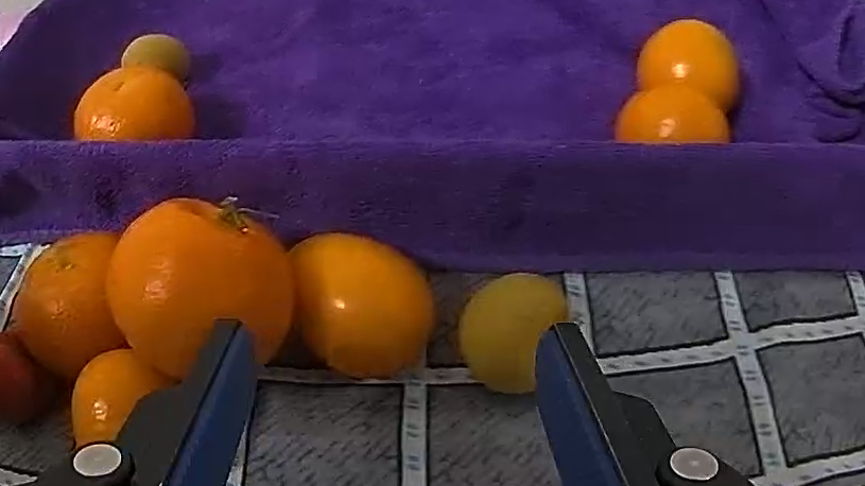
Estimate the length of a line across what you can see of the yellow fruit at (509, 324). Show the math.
Actual size ≈ 2.7 cm
Edges: (482, 383), (533, 275)
Size in the image = √((533 - 482)² + (383 - 275)²) = 119 px
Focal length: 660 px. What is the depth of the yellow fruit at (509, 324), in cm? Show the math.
Depth = focal length × actual size / size in the image = 660 × 2.7 / 119 = 15.0 cm
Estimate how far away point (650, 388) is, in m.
0.14
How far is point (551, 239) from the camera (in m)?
0.16
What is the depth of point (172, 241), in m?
0.13
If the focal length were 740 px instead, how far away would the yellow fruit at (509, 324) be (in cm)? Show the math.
Depth = focal length × actual size / size in the image = 740 × 2.7 / 119 = 16.8 cm
